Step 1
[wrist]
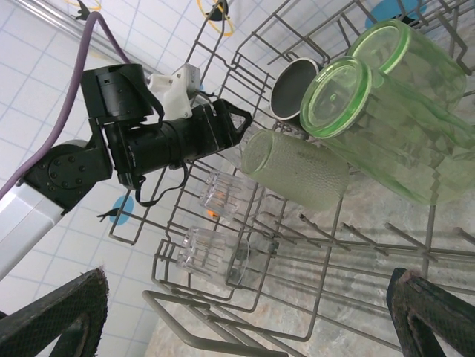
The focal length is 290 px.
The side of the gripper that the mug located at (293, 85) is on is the right.
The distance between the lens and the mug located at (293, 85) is 14.0 in.
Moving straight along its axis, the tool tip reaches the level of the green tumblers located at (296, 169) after 8.8 in.
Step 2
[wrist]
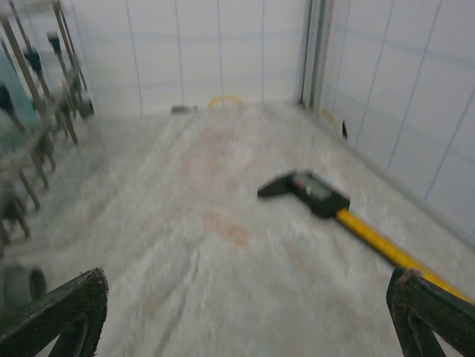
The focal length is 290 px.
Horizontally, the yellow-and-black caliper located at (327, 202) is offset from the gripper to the right.
